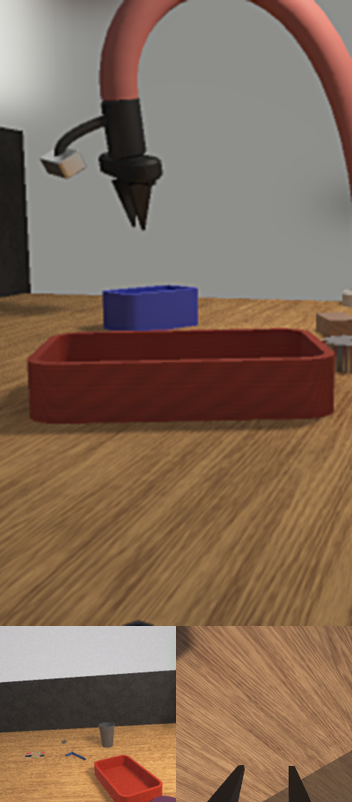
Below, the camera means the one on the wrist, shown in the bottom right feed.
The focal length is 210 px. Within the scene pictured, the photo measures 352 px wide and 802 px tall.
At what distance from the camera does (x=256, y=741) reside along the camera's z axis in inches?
10.90

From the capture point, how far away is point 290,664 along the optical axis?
0.684 ft

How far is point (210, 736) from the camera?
0.866 feet

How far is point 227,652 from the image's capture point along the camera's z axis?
0.20 meters

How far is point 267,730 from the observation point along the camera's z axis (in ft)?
0.87

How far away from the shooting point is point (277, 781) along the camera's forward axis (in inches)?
13.22
